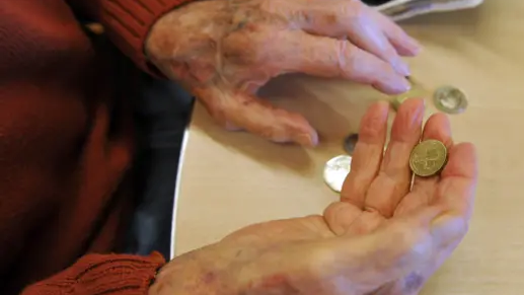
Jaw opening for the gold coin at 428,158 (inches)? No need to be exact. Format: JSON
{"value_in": 1}
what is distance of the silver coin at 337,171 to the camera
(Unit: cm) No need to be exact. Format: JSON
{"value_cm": 52}
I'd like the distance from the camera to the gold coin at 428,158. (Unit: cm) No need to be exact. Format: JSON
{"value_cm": 48}
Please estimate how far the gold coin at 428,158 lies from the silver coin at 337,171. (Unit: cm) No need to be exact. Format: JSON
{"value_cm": 6}
